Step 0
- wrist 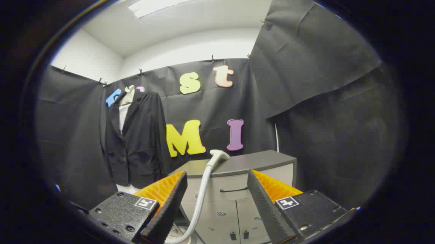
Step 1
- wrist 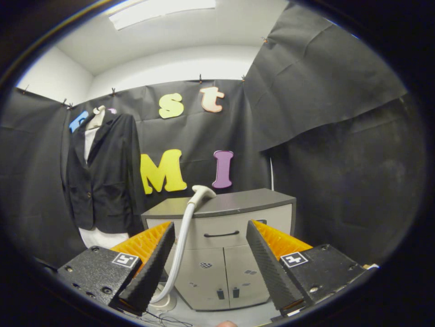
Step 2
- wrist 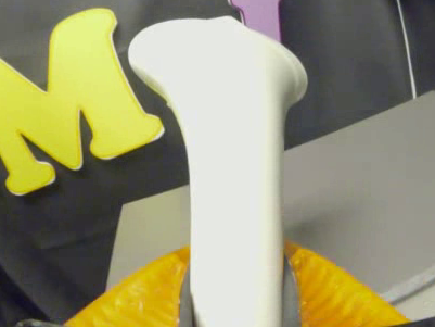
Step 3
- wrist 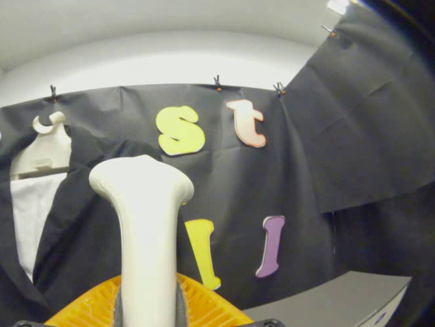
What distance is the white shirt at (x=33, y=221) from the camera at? around 21.5 centimetres
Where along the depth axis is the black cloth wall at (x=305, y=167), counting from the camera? around 100.5 centimetres
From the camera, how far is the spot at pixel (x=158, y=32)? around 143.4 centimetres
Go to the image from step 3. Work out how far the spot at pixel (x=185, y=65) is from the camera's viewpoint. around 125.1 centimetres
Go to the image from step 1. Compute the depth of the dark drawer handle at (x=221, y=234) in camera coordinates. around 42.3 centimetres
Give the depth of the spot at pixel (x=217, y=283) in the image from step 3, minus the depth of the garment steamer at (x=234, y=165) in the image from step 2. 52.0 centimetres
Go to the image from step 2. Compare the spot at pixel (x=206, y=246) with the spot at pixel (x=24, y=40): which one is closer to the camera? the spot at pixel (x=206, y=246)
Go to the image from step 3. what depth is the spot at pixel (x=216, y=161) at around 86.3 centimetres
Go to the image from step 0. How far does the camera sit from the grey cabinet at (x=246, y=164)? around 49.4 centimetres
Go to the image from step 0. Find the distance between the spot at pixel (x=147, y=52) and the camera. around 149.0 centimetres
